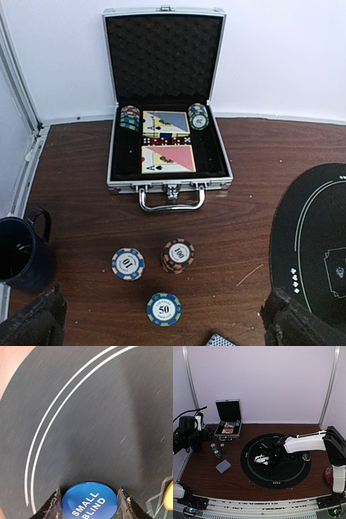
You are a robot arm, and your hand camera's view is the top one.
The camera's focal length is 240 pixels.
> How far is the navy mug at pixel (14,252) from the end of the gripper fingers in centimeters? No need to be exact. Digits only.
32
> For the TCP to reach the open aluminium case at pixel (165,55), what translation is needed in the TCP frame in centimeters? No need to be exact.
right: 0, up: 13 and forward: 40
